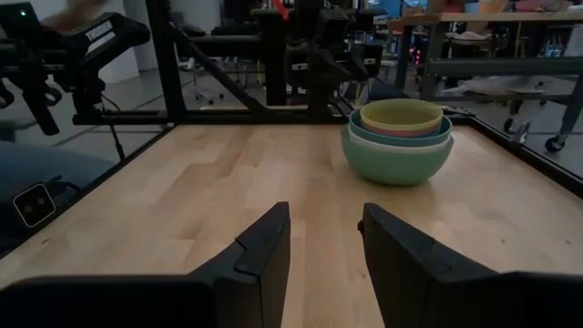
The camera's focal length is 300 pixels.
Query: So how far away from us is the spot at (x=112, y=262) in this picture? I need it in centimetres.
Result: ~31.8 centimetres
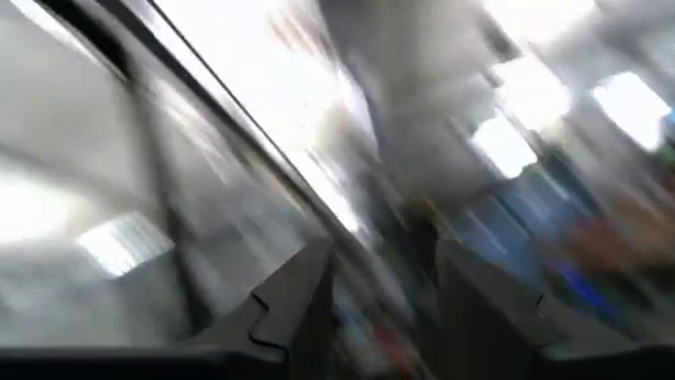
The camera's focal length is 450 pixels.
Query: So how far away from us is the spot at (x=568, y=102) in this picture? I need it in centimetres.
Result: ~302.8 centimetres
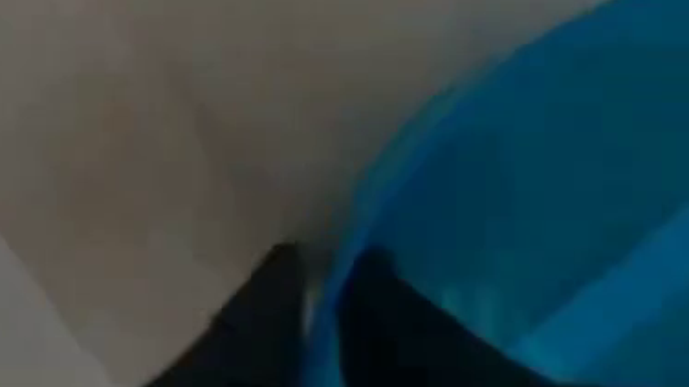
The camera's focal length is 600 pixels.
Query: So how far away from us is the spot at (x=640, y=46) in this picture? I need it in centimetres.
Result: ~10.8 centimetres
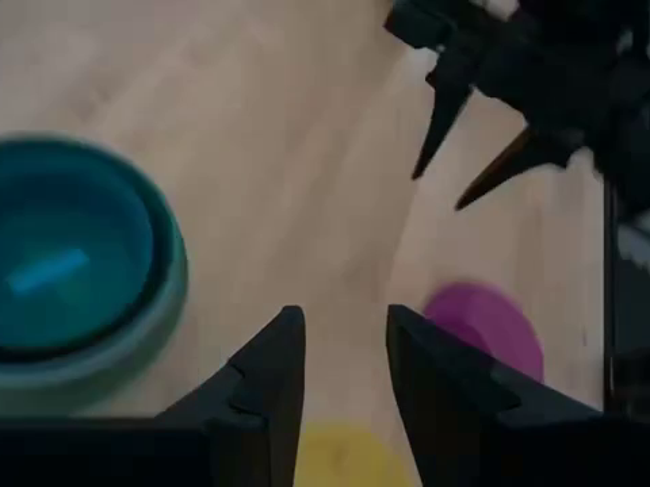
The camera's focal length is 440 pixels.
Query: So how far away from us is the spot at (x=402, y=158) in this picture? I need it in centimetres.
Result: ~50.0 centimetres
